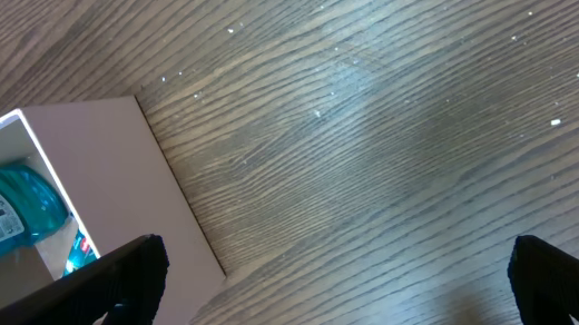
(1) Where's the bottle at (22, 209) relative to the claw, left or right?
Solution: Left, no doubt.
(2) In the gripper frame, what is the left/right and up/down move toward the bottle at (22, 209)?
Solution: Move the gripper 27.5 centimetres to the left and 13.0 centimetres down.
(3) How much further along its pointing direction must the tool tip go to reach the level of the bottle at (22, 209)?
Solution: Something like 18.2 centimetres.
